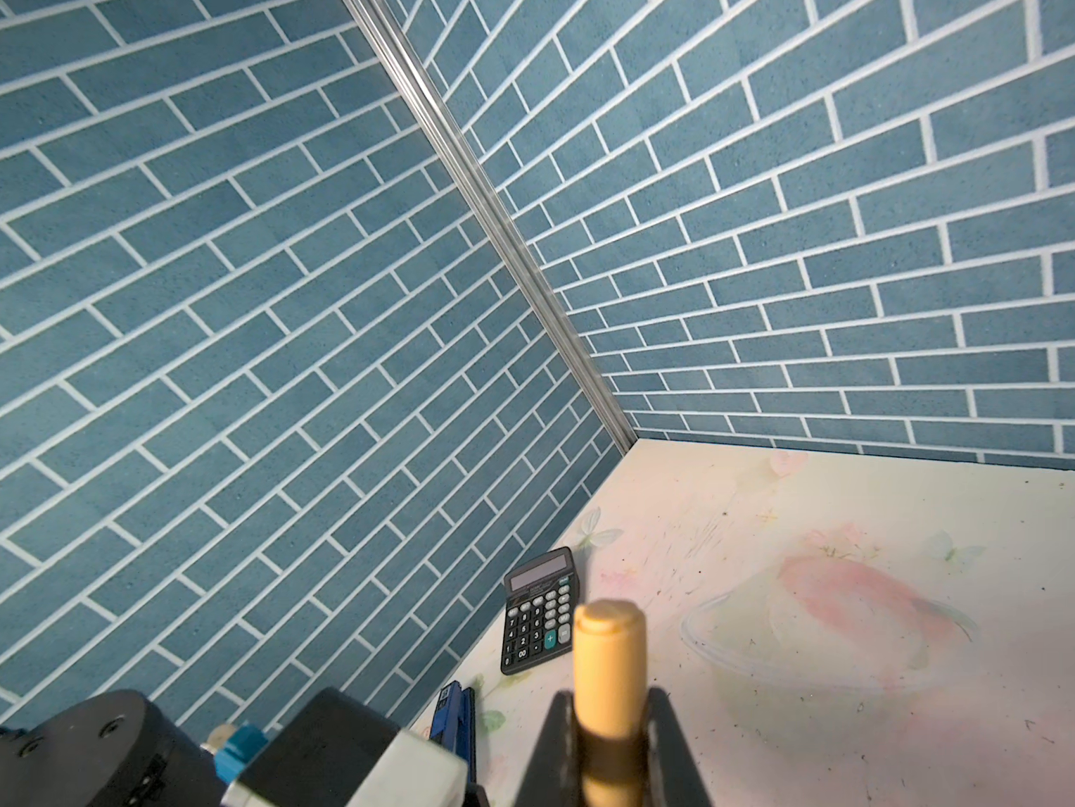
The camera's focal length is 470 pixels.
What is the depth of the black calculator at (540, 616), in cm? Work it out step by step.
Actual size ~ 14.6 cm
Edge pixels: (539, 663), (543, 555)
Apparent size = sqrt((543 - 539)**2 + (663 - 555)**2) = 108 px
Depth = focal length * actual size / apparent size = 470 * 14.6 / 108 = 63.5 cm
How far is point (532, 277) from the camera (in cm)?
78.4
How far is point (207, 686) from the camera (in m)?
0.556
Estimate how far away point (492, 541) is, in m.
0.784
